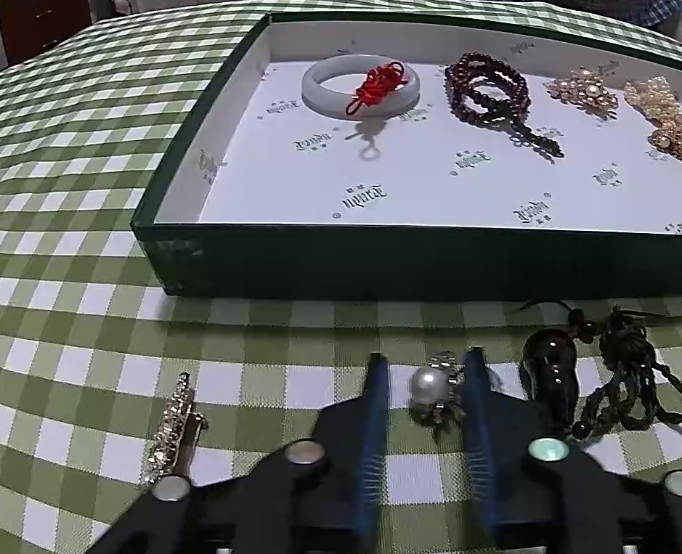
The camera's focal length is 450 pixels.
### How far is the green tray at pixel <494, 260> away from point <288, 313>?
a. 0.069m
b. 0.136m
a. 0.069m

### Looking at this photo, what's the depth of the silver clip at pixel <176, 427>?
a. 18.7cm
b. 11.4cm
b. 11.4cm

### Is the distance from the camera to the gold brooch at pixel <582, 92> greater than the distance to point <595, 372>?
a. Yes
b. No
a. Yes

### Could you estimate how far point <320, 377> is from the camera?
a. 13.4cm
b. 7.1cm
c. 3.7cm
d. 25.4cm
a. 13.4cm

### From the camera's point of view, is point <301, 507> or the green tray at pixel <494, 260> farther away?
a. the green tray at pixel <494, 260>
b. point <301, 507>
a. the green tray at pixel <494, 260>

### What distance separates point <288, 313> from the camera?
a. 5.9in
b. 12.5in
a. 5.9in

